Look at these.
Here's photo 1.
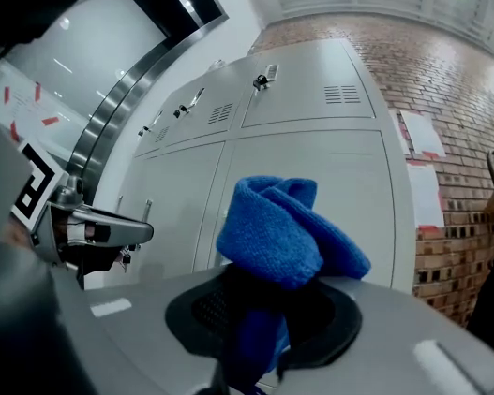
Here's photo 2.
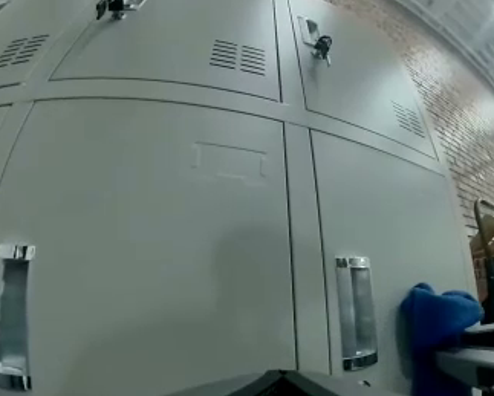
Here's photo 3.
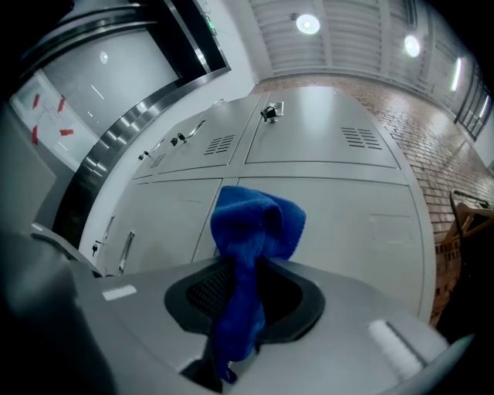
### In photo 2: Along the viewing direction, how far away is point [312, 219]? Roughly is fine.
21 centimeters

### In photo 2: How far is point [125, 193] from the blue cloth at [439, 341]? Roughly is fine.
31 centimeters

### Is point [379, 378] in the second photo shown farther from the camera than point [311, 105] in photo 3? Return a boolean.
false

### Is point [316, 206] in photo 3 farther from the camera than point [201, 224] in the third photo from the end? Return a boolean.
false

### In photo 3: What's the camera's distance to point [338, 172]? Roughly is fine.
13 centimeters

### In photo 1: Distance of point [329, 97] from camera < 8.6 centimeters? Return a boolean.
false

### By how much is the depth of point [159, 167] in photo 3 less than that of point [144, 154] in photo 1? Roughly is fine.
19 centimeters

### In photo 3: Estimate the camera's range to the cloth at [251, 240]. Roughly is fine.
10 centimeters

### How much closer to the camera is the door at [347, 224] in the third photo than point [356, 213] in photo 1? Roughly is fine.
5 centimeters

